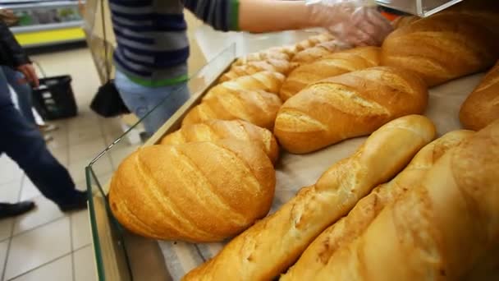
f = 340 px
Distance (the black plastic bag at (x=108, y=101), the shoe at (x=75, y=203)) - 2.9 feet
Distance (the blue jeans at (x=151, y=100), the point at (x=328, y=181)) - 4.1 feet
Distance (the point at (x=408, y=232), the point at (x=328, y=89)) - 2.0 feet
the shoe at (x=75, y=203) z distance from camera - 8.3 feet
